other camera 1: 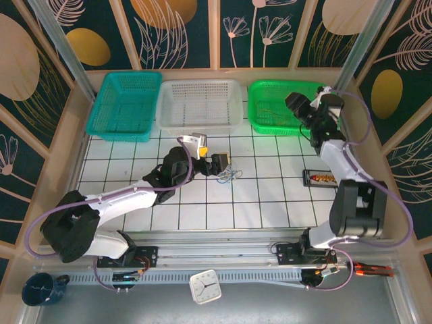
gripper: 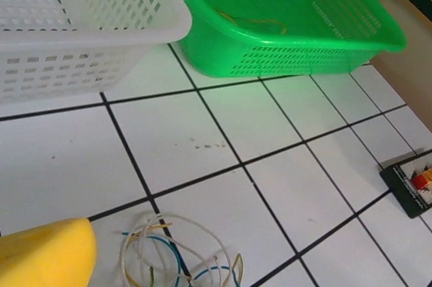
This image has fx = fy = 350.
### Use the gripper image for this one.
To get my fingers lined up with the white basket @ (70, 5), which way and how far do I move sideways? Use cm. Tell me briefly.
20.3 centimeters to the left, approximately.

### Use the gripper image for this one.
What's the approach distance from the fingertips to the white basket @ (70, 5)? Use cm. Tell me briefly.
Approx. 30.4 centimeters.

